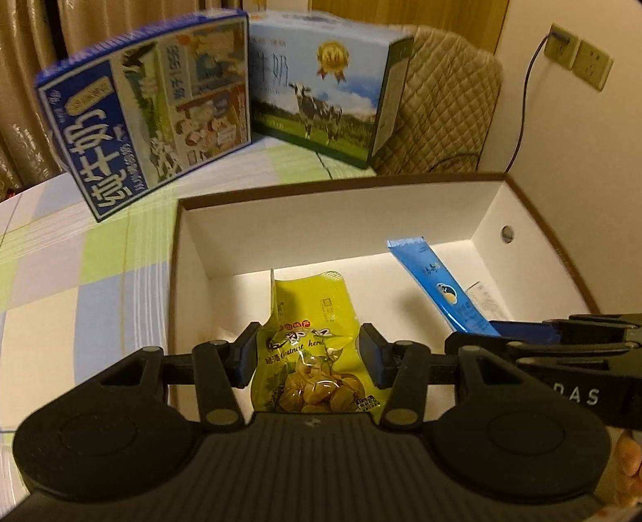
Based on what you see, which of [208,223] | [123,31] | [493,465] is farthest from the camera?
[123,31]

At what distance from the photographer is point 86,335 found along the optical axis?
0.853 ft

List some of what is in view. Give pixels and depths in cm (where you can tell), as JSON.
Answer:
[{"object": "yellow chestnut snack pouch", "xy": [311, 343]}, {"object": "open box", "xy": [320, 224], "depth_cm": 29.0}, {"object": "checked tablecloth", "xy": [73, 261], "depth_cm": 31.1}]

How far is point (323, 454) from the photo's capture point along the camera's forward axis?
50mm

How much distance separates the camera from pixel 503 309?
0.325 metres

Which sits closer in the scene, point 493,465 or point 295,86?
point 493,465

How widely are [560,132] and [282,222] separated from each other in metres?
0.678

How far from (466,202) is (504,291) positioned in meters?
0.122

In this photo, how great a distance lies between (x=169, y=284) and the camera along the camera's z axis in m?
0.183

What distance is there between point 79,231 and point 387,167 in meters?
0.597

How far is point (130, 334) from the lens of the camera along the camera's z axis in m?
0.271

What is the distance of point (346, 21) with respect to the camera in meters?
0.350

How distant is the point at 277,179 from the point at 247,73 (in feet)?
0.539

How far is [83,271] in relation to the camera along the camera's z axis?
0.305 meters

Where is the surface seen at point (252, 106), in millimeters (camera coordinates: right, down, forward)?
(-113, -257, 457)

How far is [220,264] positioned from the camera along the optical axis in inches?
11.94

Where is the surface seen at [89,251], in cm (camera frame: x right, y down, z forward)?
(-30.8, -1.1, 32.4)

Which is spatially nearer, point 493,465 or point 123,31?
point 493,465
